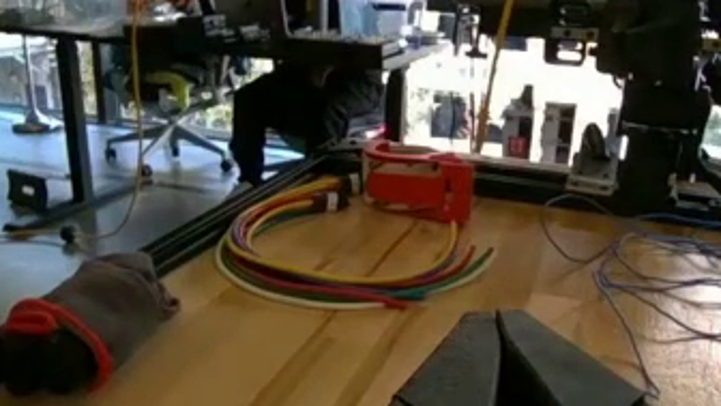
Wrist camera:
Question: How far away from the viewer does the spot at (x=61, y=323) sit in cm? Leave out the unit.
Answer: 39

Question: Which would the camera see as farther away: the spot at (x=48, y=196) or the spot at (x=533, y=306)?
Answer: spot at (x=48, y=196)

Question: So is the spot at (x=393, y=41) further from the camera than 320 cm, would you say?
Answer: No

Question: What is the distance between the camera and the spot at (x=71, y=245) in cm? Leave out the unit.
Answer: 287

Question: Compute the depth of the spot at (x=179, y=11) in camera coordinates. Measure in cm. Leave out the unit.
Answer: 284

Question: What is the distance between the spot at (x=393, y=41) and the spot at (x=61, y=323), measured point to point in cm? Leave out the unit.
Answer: 199

